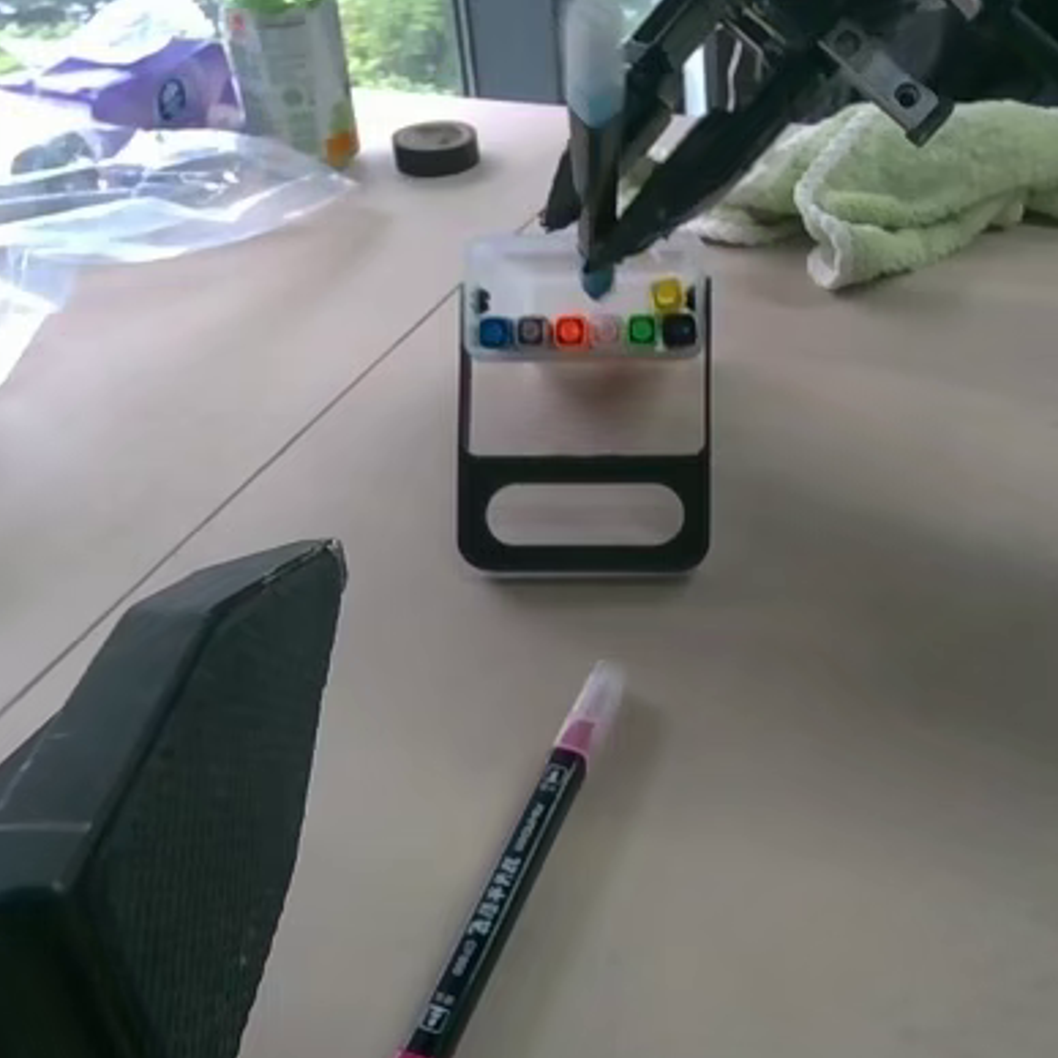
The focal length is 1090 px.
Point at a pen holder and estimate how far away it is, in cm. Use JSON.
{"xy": [530, 312], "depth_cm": 30.8}
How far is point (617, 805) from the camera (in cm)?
25.3
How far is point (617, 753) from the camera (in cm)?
26.5
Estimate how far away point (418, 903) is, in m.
0.23
